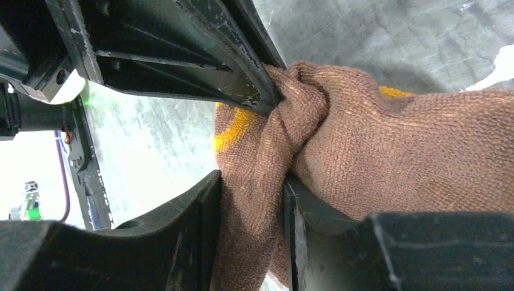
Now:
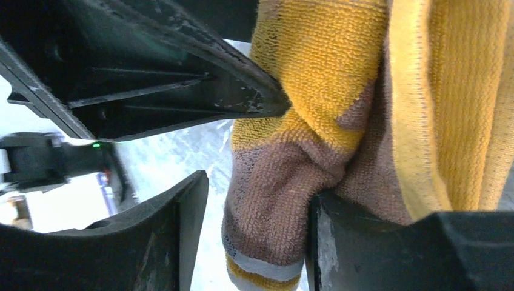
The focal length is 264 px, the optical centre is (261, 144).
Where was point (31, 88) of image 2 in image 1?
moved
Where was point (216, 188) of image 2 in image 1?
hidden
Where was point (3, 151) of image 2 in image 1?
out of view
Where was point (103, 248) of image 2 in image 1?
on the gripper
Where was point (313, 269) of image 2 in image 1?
on the gripper
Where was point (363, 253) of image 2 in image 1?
on the gripper
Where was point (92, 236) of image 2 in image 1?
on the gripper
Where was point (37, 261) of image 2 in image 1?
on the gripper
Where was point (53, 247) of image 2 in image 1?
on the gripper
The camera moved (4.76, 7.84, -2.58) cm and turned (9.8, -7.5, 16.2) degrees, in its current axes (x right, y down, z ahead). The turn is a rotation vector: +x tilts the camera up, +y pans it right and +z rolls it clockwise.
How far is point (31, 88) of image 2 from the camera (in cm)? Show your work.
Match in image 1: it moved, so can't triangulate
Estimated depth ≈ 7.9 cm
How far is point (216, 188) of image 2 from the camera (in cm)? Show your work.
Match in image 1: hidden, so can't triangulate
Estimated depth ≈ 23.3 cm
